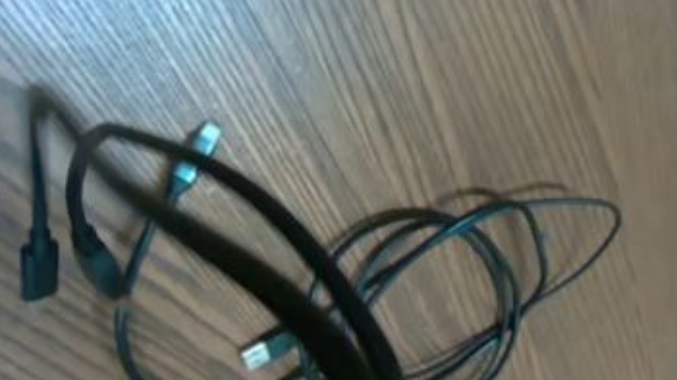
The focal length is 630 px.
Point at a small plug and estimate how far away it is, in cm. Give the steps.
Location: (41, 253)
Opposite edges: (38, 230), (38, 298)
Size in the image = 298 - 230 = 68 px
Physical size: about 2.9 cm
Depth = focal length * physical size / size in the image = 630 * 2.9 / 68 = 26.9 cm
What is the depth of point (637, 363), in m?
0.626
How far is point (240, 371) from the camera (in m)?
0.334
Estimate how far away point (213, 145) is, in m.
0.279
